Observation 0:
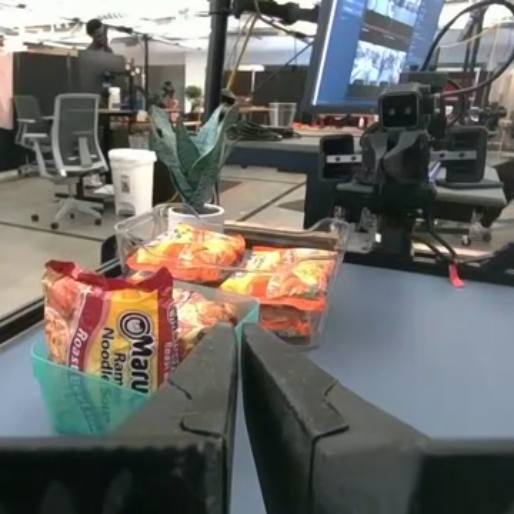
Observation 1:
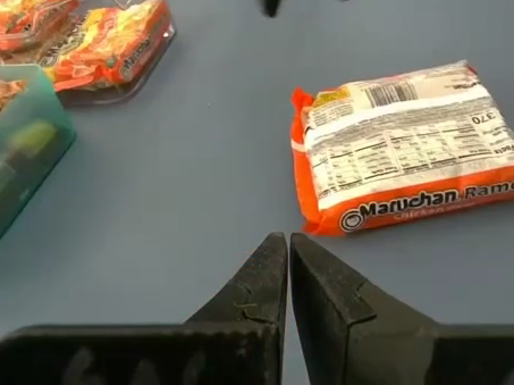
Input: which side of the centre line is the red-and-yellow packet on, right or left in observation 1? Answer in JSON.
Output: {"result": "right"}
